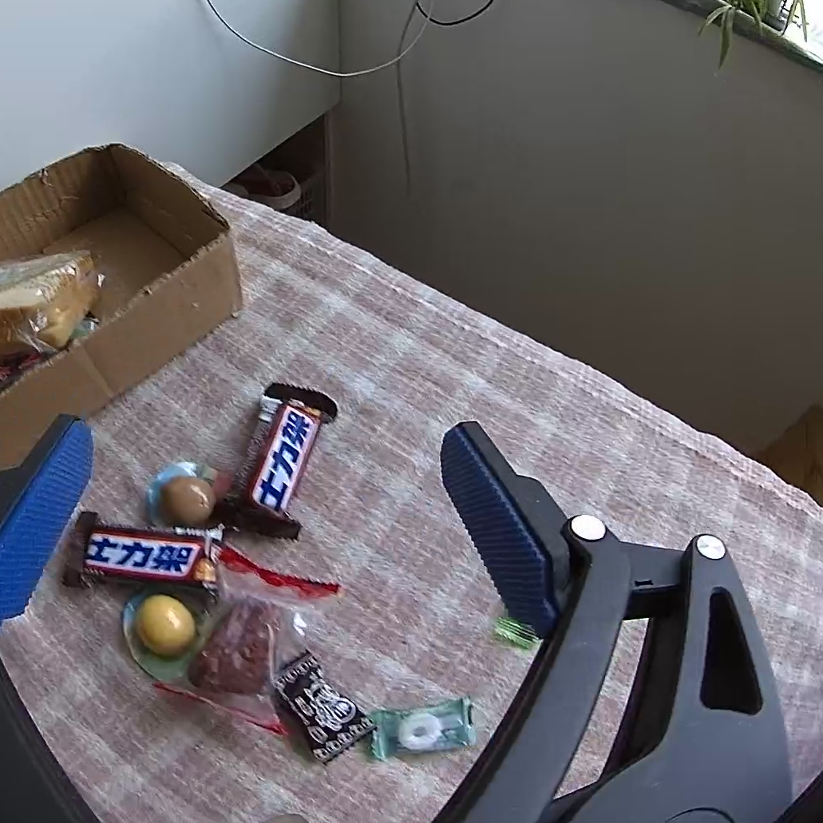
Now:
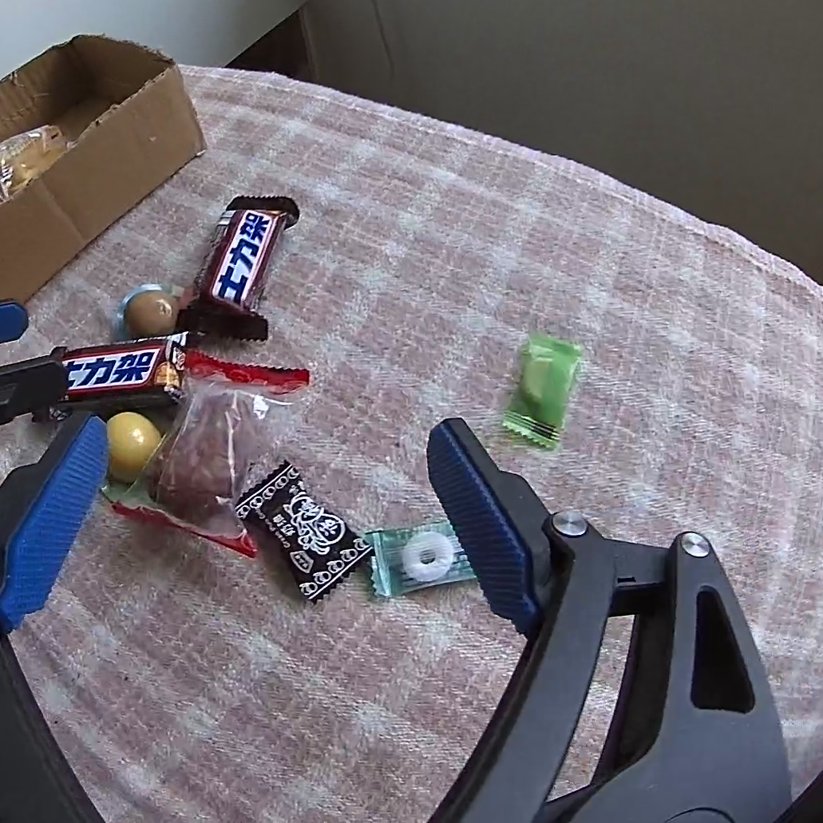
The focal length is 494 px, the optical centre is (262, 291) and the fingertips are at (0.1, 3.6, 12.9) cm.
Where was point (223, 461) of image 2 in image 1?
[263, 666]
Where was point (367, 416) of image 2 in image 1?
[381, 617]
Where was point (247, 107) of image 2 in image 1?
[286, 265]
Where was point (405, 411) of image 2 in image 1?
[414, 615]
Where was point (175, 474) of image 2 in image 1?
[219, 672]
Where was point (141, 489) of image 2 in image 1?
[180, 671]
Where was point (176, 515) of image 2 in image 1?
[213, 699]
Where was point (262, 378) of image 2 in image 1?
[294, 585]
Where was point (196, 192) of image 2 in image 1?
[232, 363]
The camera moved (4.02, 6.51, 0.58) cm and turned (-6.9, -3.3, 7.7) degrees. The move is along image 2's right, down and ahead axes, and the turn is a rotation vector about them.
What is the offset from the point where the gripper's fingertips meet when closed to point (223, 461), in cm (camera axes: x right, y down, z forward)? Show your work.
Same point in image 1: (263, 666)
Lens distortion: too large to triangulate
Estimated depth ~ 15.7 cm
Right of the camera ~ -1.3 cm
Down from the camera ~ 5.7 cm
Offset = (right, down, depth) - fingertips = (-1.3, 5.7, 15.7) - (0.1, 3.6, 12.9) = (-1.4, 2.1, 2.8) cm
If I closed now, would that point be between the fingertips? no
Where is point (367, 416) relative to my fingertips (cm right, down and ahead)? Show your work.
Same point in image 1: (381, 617)
Lens distortion: too large to triangulate
Estimated depth ~ 18.6 cm
Right of the camera ~ 4.1 cm
Down from the camera ~ 4.9 cm
Offset = (right, down, depth) - fingertips = (4.1, 4.9, 18.6) - (0.1, 3.6, 12.9) = (4.0, 1.3, 5.7) cm
If I closed now, would that point be between the fingertips? no
